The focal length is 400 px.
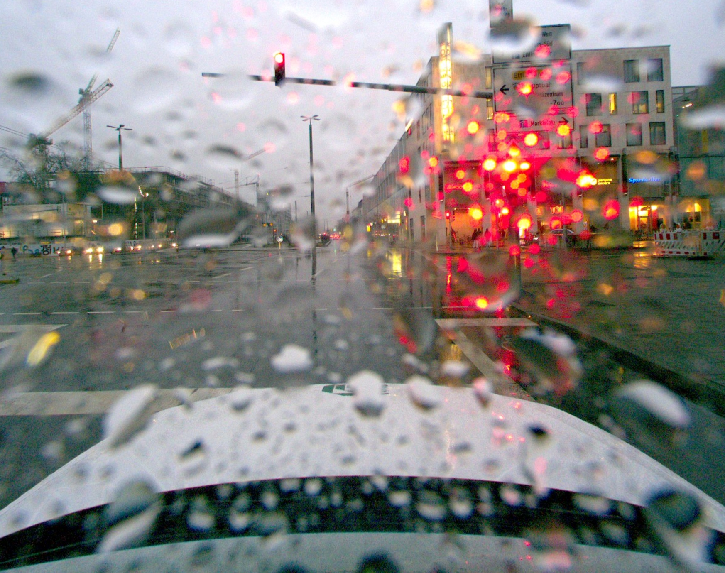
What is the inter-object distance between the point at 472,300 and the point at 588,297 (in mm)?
2322

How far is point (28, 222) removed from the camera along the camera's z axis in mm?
64027

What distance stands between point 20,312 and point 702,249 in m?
21.0

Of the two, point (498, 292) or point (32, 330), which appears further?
point (498, 292)

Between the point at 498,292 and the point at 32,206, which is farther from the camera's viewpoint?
the point at 32,206

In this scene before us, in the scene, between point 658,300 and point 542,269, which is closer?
point 658,300

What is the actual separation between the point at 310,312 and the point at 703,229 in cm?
1805

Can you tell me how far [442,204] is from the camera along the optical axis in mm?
44512

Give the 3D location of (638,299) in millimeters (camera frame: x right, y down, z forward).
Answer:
(5353, 208, 8123)

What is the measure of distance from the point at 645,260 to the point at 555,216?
122 ft

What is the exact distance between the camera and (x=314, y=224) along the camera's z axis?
45236 mm

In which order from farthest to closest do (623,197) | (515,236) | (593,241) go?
(515,236)
(623,197)
(593,241)

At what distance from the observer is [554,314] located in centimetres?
718

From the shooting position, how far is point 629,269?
42.5 ft

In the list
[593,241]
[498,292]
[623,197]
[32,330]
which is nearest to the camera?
[32,330]

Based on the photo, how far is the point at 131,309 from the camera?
8.16 meters

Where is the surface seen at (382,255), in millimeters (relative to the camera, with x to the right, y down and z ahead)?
(3014, -4902, 61704)

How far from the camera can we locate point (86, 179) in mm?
73654

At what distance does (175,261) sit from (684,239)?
4076 cm

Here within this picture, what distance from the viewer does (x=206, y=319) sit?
714 centimetres

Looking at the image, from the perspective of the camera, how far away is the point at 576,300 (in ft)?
27.4

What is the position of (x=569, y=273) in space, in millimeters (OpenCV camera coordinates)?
(6152, -419, 12278)

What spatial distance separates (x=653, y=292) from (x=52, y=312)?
39.9 ft
